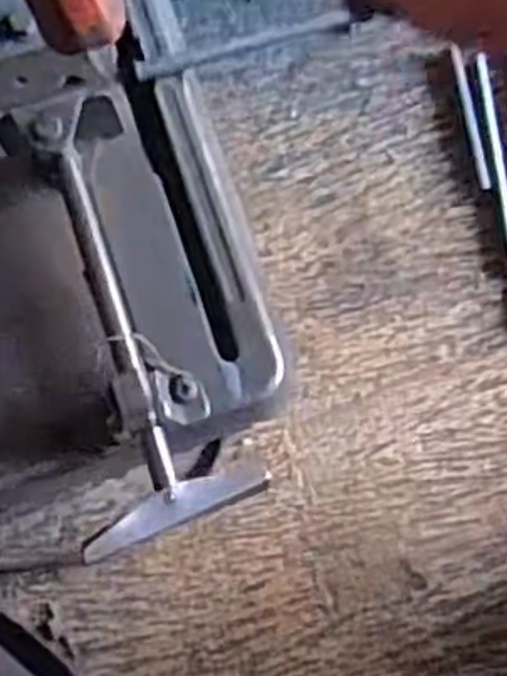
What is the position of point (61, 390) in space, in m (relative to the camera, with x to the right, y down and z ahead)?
(-0.124, 0.034, 0.631)

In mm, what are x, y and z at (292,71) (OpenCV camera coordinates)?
(30, -201, 733)

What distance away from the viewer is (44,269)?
0.642m

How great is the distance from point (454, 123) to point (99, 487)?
1.217 ft

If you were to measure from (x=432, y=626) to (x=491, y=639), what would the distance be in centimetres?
4.2

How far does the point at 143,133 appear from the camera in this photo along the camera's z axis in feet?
2.158

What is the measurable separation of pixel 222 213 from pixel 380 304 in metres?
0.137

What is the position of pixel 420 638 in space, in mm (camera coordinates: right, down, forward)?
(116, 208, 657)

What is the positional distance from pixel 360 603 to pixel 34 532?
0.235 meters

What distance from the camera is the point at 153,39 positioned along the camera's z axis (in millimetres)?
668

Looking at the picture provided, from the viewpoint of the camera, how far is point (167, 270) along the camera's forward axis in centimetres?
64.0

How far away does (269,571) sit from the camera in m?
0.673

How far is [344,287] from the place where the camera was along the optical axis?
27.69 inches

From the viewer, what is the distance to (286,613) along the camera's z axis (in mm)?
667

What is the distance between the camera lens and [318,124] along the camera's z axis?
2.379ft

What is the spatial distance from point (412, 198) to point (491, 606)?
0.978ft

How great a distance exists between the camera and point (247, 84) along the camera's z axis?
73.0cm

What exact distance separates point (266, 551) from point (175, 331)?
6.72 inches
